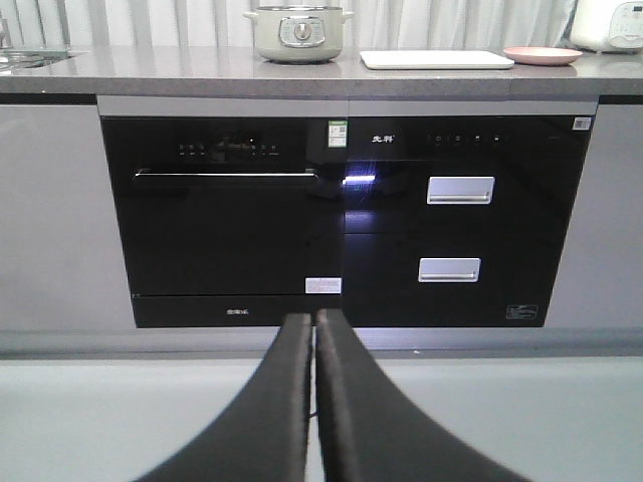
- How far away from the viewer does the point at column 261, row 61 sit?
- 136 centimetres
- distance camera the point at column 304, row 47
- 129 centimetres
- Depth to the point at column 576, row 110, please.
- 118 centimetres
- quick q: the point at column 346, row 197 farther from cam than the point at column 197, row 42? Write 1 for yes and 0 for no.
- 0
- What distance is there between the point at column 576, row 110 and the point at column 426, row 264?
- 52 centimetres
